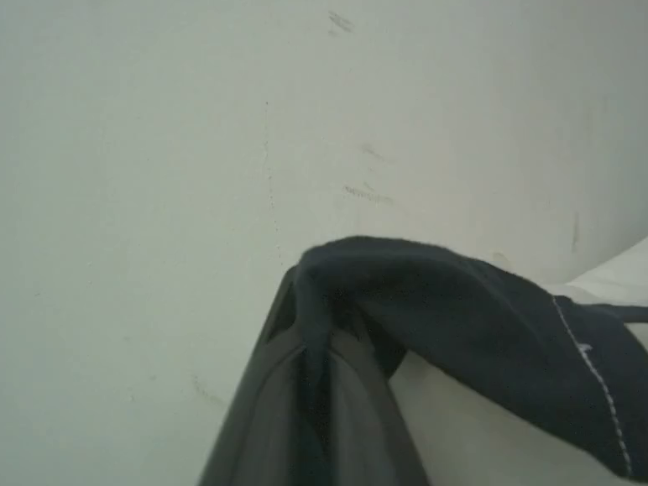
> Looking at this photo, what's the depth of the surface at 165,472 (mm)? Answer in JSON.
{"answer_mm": 226}
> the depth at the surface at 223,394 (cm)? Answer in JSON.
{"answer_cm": 22.6}
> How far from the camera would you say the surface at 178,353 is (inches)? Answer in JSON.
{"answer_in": 8.5}
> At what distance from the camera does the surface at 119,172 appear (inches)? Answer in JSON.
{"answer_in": 7.7}
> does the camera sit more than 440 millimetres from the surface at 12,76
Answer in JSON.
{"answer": false}
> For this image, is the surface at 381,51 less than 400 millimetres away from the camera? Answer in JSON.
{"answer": true}
